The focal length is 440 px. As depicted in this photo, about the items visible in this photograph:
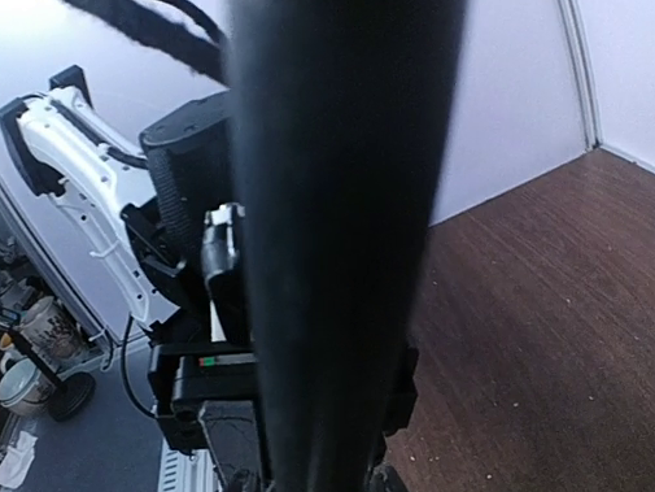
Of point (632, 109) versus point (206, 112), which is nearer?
point (206, 112)

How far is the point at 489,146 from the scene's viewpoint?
726mm

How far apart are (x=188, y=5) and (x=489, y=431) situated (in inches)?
25.56

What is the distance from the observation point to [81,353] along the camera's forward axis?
77.2 centimetres

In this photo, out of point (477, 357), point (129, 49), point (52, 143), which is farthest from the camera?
point (129, 49)

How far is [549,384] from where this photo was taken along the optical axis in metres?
0.390

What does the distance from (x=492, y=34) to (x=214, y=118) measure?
24.85 inches

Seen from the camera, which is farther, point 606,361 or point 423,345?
point 423,345

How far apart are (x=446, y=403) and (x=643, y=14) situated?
23.89 inches

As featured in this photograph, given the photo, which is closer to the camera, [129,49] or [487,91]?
[129,49]

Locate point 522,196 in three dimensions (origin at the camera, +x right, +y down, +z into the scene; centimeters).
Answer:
(31.7, -8.1, 66.9)

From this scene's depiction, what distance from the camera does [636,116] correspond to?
1.949 ft

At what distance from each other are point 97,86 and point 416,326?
568mm

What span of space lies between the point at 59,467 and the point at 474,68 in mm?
923

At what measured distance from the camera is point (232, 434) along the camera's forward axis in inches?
5.03

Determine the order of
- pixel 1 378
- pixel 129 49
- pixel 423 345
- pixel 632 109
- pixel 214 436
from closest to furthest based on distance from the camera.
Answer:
pixel 214 436 → pixel 423 345 → pixel 129 49 → pixel 632 109 → pixel 1 378

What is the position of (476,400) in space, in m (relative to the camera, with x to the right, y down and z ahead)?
(0.153, 0.157, 0.414)

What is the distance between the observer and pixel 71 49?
534 millimetres

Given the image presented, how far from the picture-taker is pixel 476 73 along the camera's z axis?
663 mm

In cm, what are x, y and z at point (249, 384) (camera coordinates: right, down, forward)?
(-2.6, 4.6, 13.9)

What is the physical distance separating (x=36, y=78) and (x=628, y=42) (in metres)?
0.920

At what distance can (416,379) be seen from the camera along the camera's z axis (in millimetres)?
468

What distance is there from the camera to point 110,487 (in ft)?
1.561
